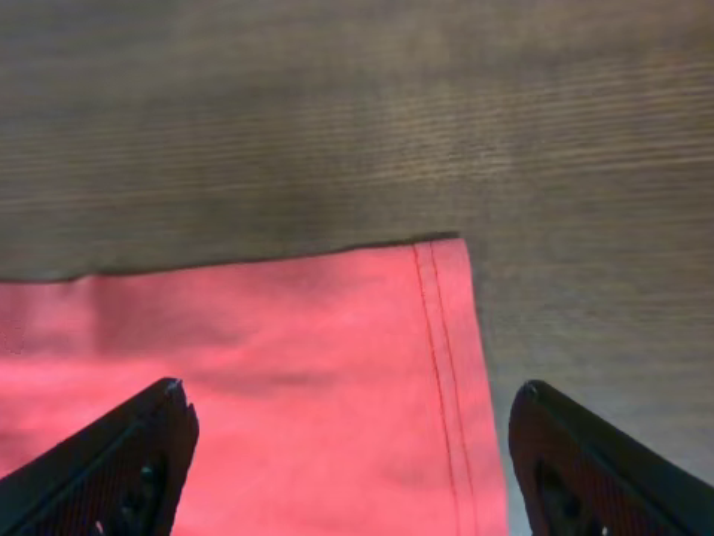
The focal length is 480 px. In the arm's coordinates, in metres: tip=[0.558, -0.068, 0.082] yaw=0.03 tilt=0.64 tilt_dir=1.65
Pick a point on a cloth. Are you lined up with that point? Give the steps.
Cloth: pixel (319, 347)
Where the gripper would land if lowered straight down: (357, 408)
Gap right in the image ~ -0.014 m
Gap up in the image ~ 0.021 m
Image right, in the arm's axes = (cos(yaw), sin(yaw)) = (cos(0.03), sin(0.03)) = (1.000, 0.030)
Image up, in the arm's axes = (-sin(yaw), cos(yaw)) = (-0.030, 1.000)
Move = gap right * image right + gap up * image up = -0.014 * (1.000, 0.030) + 0.021 * (-0.030, 1.000) = (-0.015, 0.021) m
Target = tip + move = (0.558, -0.068) + (-0.015, 0.021) = (0.543, -0.047) m
Distance to move = sqrt((-0.015)**2 + 0.021**2) = 0.026 m
Lined up (within 0.02 m)? 0.026 >= 0.02, so no
